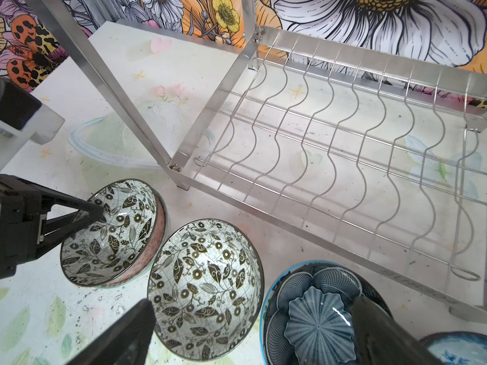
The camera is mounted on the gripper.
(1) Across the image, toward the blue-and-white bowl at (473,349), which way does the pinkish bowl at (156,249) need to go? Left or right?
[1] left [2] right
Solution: 2
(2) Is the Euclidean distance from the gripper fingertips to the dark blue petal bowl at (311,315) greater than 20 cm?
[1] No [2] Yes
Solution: 1
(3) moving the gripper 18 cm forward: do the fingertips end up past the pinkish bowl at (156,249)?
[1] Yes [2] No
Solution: 1
